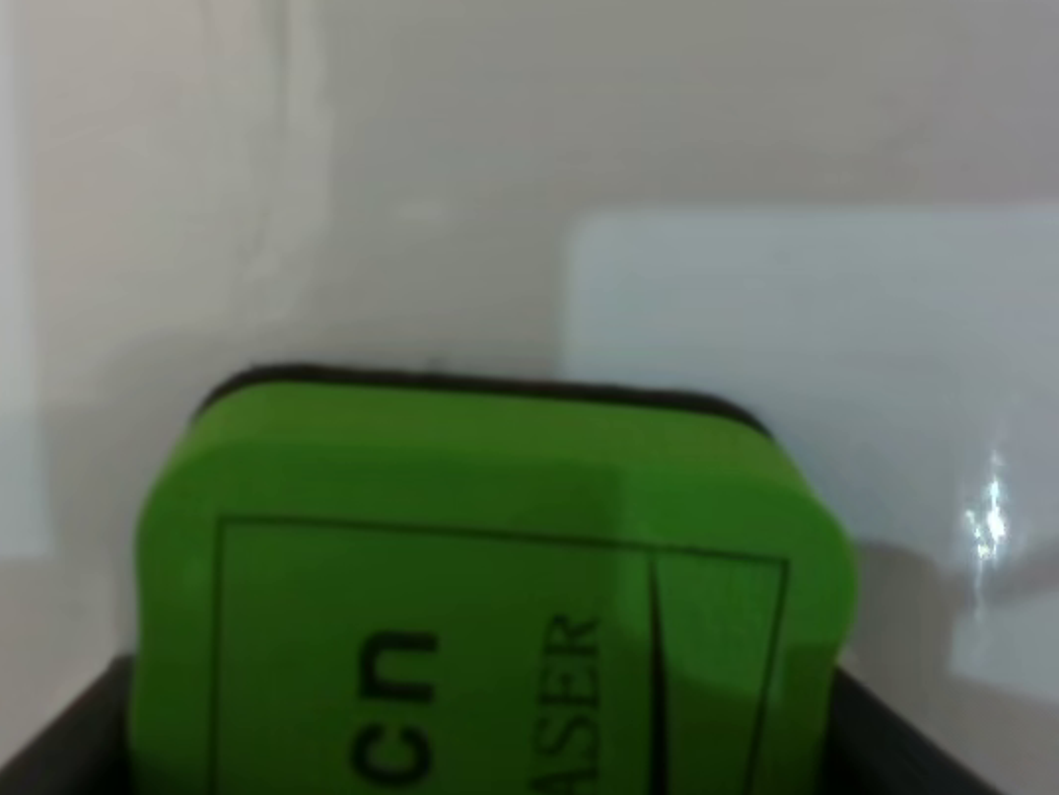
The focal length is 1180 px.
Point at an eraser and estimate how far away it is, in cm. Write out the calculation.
Pixel: (488, 598)
Edge pixels: (141, 620), (848, 620)
Span in pixels = 848 - 141 = 707 px
Actual span ≈ 5.6 cm
Distance = focal length × actual span / span in pixels = 1180 × 5.6 / 707 = 9.3 cm
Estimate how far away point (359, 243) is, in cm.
10.8
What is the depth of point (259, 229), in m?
0.108
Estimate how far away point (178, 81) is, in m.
0.104
